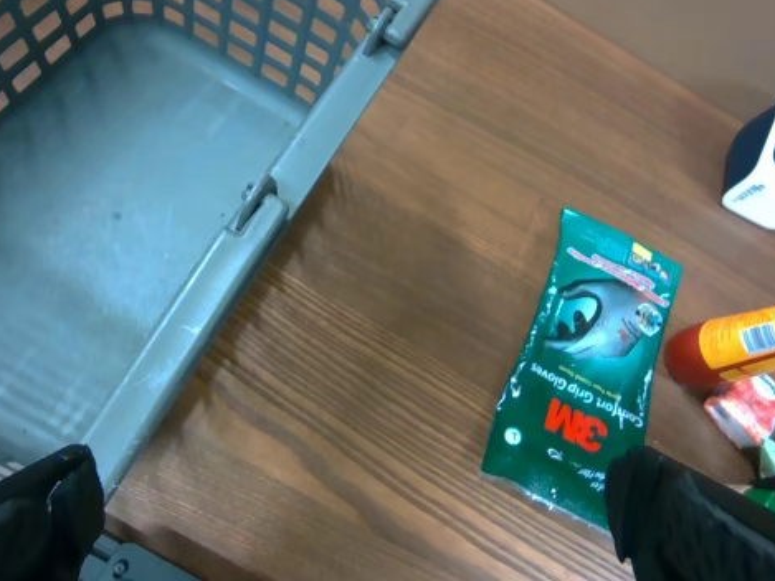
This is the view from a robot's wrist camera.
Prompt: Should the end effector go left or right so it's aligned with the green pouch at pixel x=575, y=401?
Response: right

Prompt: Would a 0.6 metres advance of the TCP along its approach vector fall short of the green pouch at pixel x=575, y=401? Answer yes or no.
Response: no

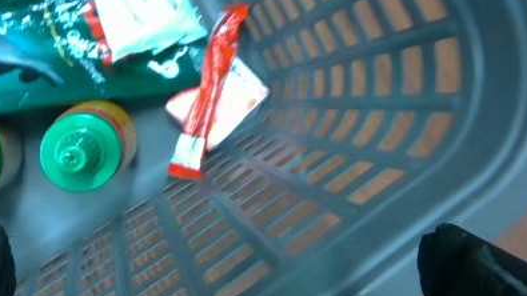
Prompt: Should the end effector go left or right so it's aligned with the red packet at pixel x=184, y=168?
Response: left

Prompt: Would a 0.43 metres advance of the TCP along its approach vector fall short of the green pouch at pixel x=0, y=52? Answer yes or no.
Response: no

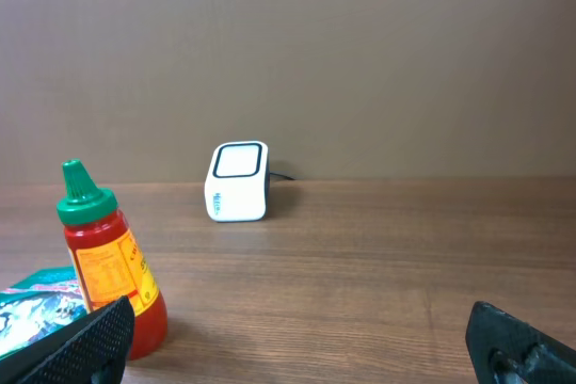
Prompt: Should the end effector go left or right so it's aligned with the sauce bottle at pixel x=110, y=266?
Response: left

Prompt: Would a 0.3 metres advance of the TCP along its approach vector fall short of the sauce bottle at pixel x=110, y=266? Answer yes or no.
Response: no

